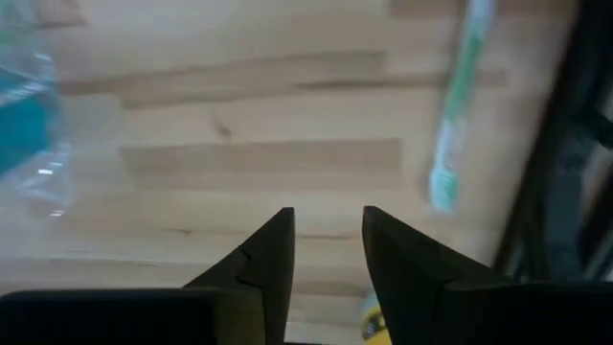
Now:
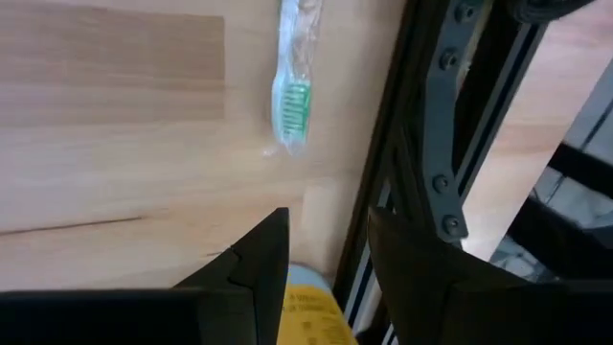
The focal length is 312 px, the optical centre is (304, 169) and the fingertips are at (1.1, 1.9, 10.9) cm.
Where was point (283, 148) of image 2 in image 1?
[436, 210]
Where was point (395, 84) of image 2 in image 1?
[529, 173]
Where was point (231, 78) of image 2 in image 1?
[403, 170]
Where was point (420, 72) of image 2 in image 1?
[546, 170]
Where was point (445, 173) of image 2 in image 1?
[566, 245]
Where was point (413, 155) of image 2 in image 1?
[538, 228]
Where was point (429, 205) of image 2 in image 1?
[548, 269]
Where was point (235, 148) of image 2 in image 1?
[404, 206]
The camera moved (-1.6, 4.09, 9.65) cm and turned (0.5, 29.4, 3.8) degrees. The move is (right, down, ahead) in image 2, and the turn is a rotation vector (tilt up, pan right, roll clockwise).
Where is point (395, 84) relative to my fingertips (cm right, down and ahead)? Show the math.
Same point in image 1: (529, 173)
Lens distortion: small
With the camera's turn undone = (529, 173) rotated by (-0.5, -29.4, -3.8) degrees = (339, 167)
Disparity in y = 167 − 84 = 83 px
Pixels from centre = 167 − 169 = -2 px
Depth = (focal length × move down − pixels from centre × move ahead) / disparity = (312 × 4.09 − (-2) × 9.65) / 83 = (1276.08 − (-19.3)) / 83 = 1295.38 / 83 = 15.6 cm
Right of the camera = (x − centre x) × depth / focal length = (395 − 304) × 15.6 / 312 = 4.5 cm
Down from the camera = (y − centre y) × depth / focal length = (84 − 169) × 15.6 / 312 = -4.2 cm
From the fingertips = (right, down, depth) − fingertips = (4.5, -4.2, 15.6) − (1.1, 1.9, 10.9) = (3.4, -6.1, 4.7) cm
If I closed now, would that point be between the fingertips? no
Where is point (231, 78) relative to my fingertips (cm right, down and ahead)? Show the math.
Same point in image 1: (403, 170)
Lens distortion: small
With the camera's turn undone = (403, 170) rotated by (-0.5, -29.4, -3.8) degrees = (239, 172)
Disparity in y = 172 − 78 = 94 px
Pixels from centre = 172 − 169 = 3 px
Depth = (focal length × move down − pixels from centre × move ahead) / disparity = (312 × 4.09 − 3 × 9.65) / 94 = (1276.08 − 28.95) / 94 = 1247.13 / 94 = 13.3 cm
Right of the camera = (x − centre x) × depth / focal length = (231 − 304) × 13.3 / 312 = -3.1 cm
Down from the camera = (y − centre y) × depth / focal length = (78 − 169) × 13.3 / 312 = -3.9 cm
From the fingertips = (right, down, depth) − fingertips = (-3.1, -3.9, 13.3) − (1.1, 1.9, 10.9) = (-4.2, -5.8, 2.4) cm
If I closed now, would that point be between the fingertips? no
